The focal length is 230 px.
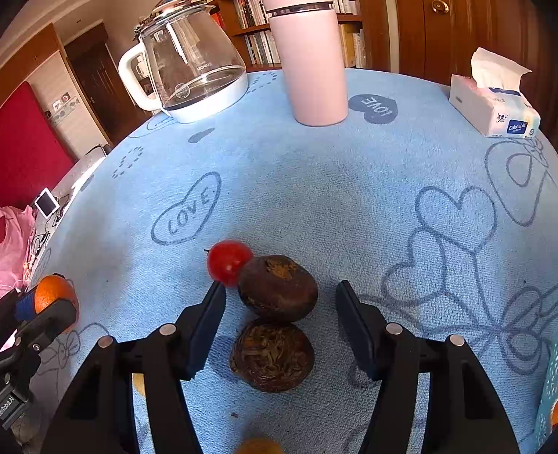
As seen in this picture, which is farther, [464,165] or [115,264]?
[115,264]

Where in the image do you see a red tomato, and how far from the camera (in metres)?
[228, 261], 0.126 metres

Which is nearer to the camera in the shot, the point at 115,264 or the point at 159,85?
the point at 115,264

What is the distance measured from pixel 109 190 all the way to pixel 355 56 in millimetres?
997

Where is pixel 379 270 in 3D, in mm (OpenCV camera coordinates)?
(60, 26, 124)

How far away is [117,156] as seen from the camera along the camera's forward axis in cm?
30.2

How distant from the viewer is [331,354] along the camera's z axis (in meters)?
0.104

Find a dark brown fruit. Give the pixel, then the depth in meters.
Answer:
(279, 287), 0.103 meters

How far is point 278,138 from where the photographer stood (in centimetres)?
22.1

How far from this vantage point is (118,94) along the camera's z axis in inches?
115.59

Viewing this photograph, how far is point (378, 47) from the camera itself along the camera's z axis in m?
0.646

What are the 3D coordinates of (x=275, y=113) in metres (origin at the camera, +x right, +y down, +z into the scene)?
(-0.004, -0.140, 0.254)

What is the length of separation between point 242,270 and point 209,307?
0.029 metres

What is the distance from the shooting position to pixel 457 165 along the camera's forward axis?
0.492 feet

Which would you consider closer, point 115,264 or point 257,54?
point 115,264

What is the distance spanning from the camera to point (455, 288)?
10.2 cm

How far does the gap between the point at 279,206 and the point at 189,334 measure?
0.115 metres

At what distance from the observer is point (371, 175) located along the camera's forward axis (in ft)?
0.541

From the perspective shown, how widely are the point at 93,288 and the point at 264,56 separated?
1.363m
